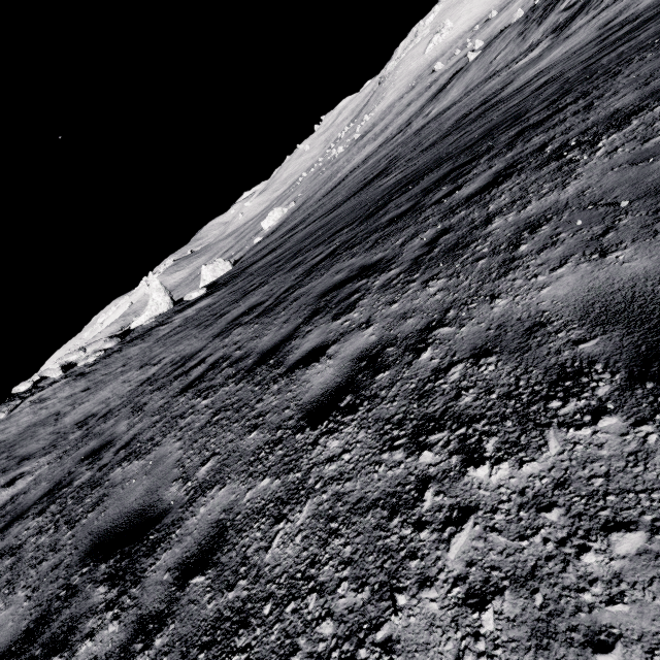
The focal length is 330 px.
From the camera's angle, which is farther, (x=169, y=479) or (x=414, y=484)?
(x=169, y=479)

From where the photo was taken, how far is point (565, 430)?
56.6 inches

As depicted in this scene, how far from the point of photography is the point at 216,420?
3.93 metres

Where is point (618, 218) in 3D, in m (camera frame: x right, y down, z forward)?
(2.05, -0.80, 2.35)

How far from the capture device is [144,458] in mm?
4387

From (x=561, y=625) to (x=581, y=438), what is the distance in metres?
0.67

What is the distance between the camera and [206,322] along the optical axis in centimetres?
1116

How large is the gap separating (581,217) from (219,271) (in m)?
46.8

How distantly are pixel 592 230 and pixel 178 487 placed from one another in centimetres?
413

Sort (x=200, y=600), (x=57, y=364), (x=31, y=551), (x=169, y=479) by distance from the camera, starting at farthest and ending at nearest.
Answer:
(x=57, y=364) > (x=31, y=551) > (x=169, y=479) > (x=200, y=600)

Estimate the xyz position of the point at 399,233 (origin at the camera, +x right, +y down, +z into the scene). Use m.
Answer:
(1.19, -1.65, 5.64)

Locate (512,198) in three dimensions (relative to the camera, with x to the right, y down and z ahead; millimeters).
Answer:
(2132, -1540, 3865)

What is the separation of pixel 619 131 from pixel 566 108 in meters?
2.91

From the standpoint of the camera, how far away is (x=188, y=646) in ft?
5.73

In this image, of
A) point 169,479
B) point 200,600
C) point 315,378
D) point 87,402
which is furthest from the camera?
point 87,402

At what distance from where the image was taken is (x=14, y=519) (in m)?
5.84

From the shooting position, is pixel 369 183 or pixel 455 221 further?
pixel 369 183

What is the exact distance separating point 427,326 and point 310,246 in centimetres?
935

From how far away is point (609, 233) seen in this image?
7.43 feet

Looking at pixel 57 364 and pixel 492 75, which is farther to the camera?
pixel 492 75

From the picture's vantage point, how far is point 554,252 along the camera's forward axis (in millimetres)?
2480

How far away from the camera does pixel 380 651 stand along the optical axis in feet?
4.03

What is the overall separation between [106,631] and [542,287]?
148 inches
